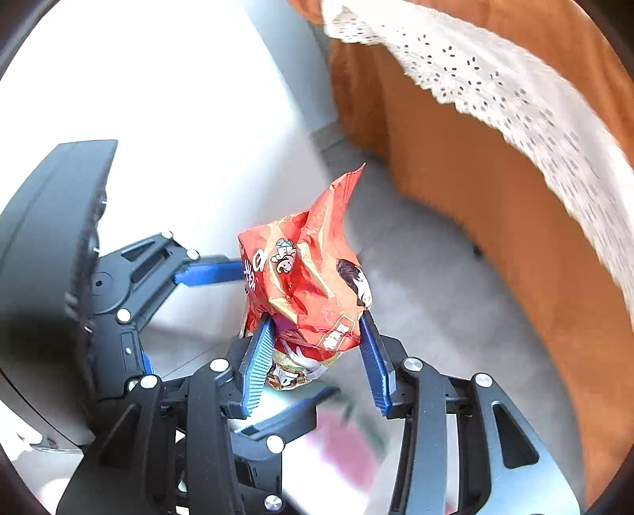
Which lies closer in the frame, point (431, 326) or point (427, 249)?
point (431, 326)

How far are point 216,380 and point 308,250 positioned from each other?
6.3cm

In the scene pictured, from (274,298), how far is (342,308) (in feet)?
0.10

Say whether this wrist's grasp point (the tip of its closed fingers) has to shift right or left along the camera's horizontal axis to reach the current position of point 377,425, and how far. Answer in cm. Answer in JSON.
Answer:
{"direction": "right", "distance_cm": 10.5}

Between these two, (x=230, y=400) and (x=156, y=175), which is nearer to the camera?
(x=230, y=400)

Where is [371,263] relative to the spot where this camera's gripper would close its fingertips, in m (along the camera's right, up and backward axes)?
(0.105, 0.031, -0.333)

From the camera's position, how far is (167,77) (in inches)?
4.08

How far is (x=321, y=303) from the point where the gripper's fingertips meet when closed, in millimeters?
34

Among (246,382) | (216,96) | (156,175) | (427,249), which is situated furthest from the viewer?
(427,249)

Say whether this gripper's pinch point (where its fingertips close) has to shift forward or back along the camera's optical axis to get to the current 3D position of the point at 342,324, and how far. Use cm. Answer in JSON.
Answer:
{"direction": "back", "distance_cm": 2.8}

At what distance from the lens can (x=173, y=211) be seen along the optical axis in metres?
0.19

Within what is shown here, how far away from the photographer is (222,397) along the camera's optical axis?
0.06 m

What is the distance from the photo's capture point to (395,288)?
0.43 meters

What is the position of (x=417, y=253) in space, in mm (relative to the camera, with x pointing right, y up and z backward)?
(198, 14, -445)

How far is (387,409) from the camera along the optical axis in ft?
0.21

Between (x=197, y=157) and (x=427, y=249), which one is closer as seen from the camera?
(x=197, y=157)

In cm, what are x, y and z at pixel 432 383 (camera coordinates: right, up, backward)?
(3.6, -3.8, -6.2)

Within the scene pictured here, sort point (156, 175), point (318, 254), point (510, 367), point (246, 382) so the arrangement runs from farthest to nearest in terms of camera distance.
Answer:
point (510, 367) > point (156, 175) > point (318, 254) > point (246, 382)

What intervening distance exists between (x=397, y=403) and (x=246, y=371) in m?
0.05

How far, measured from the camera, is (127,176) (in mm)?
140

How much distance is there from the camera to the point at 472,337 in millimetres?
349

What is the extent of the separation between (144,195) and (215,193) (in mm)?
65

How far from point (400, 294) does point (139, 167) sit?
0.43 m

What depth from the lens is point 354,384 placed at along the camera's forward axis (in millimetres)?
381

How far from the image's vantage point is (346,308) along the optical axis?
0.334ft

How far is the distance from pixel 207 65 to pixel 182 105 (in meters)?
0.03

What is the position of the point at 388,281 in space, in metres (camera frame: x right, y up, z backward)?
(0.135, -0.038, -0.442)
